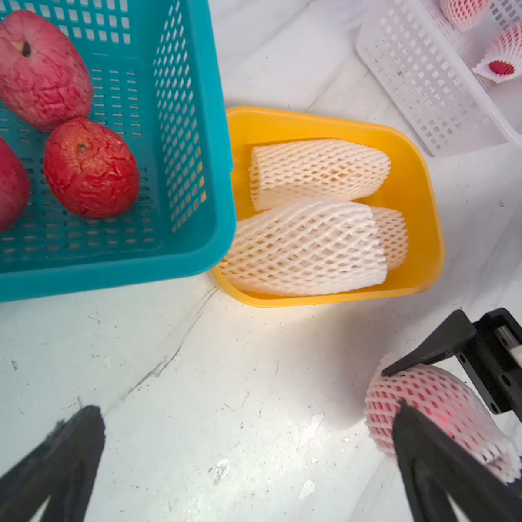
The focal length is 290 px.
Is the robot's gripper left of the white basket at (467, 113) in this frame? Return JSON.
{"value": true}
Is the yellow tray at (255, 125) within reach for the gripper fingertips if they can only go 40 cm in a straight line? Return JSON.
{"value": true}
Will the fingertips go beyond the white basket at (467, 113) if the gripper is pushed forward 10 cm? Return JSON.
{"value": false}
